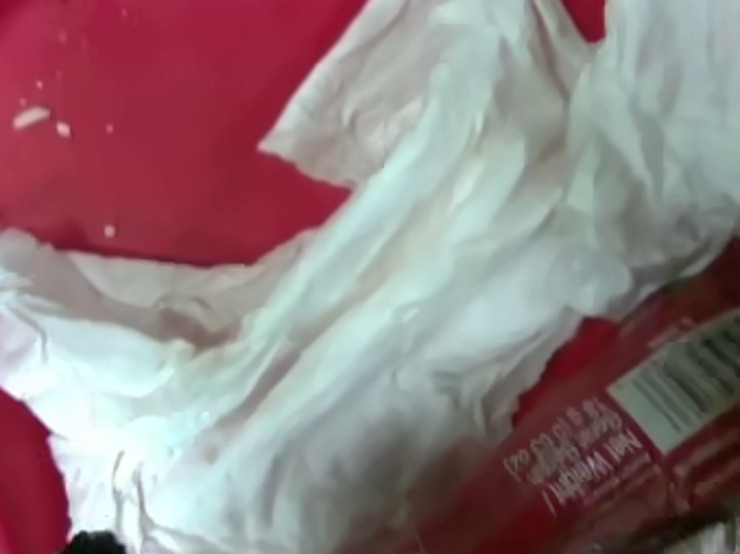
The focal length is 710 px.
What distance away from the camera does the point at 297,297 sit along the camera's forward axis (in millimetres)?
126

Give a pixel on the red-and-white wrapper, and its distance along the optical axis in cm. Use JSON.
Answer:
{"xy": [673, 426], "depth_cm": 10.9}

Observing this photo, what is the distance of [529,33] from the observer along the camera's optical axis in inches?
5.12

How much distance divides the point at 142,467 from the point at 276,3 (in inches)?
3.58

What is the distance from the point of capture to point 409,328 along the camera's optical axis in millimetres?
136

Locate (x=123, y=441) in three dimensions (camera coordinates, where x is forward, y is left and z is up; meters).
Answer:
(0.134, 0.045, -0.030)

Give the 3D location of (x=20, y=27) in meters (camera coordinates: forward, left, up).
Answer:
(0.135, 0.061, 0.044)

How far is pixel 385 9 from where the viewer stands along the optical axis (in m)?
0.13

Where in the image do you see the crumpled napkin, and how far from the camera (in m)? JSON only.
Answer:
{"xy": [476, 230], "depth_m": 0.129}

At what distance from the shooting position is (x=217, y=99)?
0.14m

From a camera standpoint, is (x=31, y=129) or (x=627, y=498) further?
(x=31, y=129)

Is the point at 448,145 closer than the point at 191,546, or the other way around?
the point at 448,145

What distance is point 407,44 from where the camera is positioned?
132 mm

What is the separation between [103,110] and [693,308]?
0.12 meters

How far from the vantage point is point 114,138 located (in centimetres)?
13.9

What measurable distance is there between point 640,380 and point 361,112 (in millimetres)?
71

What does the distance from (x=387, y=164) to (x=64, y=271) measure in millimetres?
62

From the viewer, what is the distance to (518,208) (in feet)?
0.43
